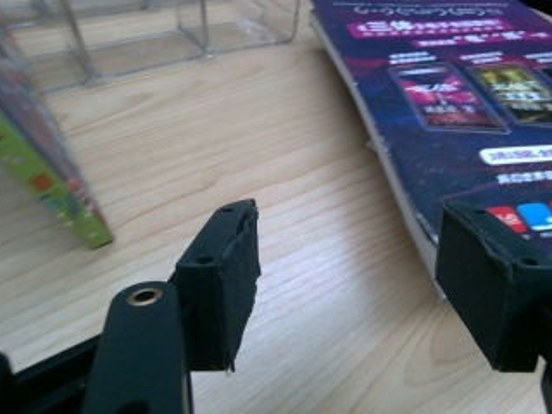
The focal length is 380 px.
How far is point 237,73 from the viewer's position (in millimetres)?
276

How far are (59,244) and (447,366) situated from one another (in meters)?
0.17

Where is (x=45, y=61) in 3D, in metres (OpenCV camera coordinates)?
(-0.155, -0.099, 0.269)

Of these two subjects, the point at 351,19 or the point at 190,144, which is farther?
the point at 351,19

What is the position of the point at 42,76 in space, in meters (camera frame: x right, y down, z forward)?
(-0.149, -0.084, 0.256)

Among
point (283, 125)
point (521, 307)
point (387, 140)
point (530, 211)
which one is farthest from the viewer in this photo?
point (283, 125)

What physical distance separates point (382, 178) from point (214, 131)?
0.335ft

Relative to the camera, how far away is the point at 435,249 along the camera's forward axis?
0.11 meters

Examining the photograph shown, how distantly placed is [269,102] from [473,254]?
0.20 meters

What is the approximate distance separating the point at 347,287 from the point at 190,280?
0.331 feet

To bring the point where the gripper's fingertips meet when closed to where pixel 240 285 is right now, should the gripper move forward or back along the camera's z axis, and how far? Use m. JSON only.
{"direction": "back", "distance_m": 0.028}

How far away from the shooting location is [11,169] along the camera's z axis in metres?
0.12

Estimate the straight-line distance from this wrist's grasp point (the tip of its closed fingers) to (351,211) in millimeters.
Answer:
80

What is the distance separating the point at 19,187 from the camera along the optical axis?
192 mm

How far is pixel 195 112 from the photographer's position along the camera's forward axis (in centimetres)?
24.0

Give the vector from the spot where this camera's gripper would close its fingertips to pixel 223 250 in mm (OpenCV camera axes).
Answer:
(-32, 1, -34)

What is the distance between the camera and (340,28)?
245 mm

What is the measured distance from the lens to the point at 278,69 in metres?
0.28

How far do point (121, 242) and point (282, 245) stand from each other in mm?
71

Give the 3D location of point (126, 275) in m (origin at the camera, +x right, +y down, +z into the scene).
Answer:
(-0.061, 0.028, 0.161)

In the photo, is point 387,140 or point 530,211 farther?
point 387,140

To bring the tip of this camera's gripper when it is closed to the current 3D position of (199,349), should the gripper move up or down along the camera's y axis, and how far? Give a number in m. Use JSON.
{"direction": "down", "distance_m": 0.021}

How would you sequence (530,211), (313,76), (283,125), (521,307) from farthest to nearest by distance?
1. (313,76)
2. (283,125)
3. (530,211)
4. (521,307)

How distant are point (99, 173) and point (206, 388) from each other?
124 millimetres

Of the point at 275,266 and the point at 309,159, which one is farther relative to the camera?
the point at 309,159

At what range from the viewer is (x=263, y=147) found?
221 millimetres

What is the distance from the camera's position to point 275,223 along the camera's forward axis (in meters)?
0.18
